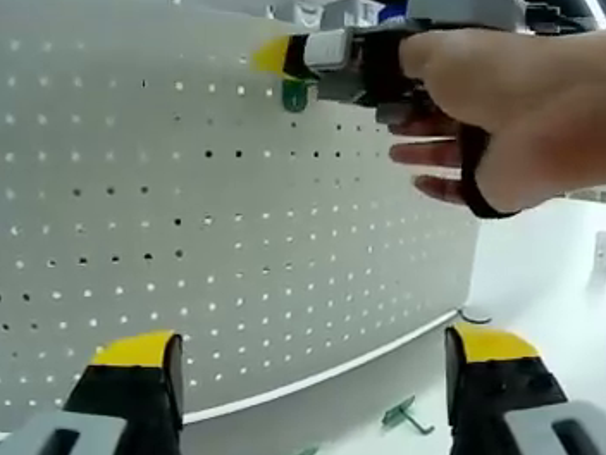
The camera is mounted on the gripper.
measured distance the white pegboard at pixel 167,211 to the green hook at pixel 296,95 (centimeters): 14.6
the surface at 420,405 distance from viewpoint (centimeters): 34.8
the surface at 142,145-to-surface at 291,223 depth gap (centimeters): 8.9
